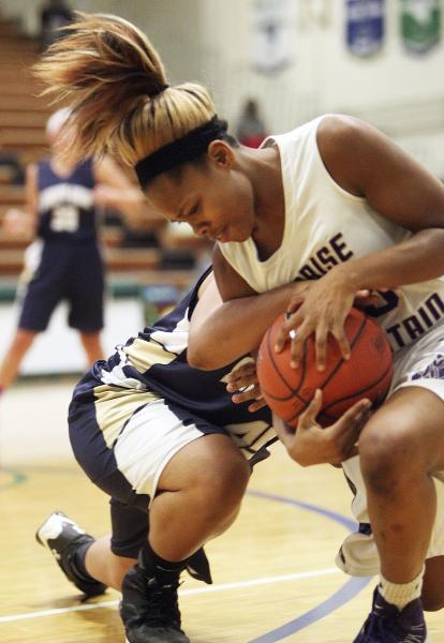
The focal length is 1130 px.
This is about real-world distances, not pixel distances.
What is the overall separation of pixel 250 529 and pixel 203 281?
4.92 feet

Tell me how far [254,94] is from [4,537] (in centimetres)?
1167

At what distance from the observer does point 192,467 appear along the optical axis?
2547mm

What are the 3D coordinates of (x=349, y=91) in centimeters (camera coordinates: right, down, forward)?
(154, -278, 1370)

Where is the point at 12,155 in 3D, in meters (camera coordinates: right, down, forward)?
(-2.45, -1.94, 13.25)

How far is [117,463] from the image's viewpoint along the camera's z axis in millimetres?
2684

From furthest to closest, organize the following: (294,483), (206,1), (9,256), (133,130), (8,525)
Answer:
(206,1) > (9,256) > (294,483) > (8,525) > (133,130)

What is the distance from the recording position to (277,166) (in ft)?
8.20

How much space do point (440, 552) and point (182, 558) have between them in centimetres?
59

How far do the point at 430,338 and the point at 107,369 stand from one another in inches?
35.6

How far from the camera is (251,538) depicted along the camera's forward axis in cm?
396

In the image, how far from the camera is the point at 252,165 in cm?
247

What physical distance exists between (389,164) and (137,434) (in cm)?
87

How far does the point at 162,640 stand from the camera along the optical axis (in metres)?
2.62

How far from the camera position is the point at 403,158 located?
237 centimetres

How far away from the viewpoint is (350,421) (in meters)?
2.26

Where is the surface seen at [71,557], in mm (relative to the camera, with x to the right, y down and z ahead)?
(-430, 675, 3232)

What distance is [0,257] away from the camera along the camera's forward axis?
11.4 m

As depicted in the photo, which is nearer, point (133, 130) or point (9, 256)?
point (133, 130)

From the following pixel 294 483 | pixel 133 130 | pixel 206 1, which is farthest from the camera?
pixel 206 1

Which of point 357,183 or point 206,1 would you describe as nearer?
point 357,183

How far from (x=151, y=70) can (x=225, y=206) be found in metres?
0.36

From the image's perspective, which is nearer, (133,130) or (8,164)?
(133,130)
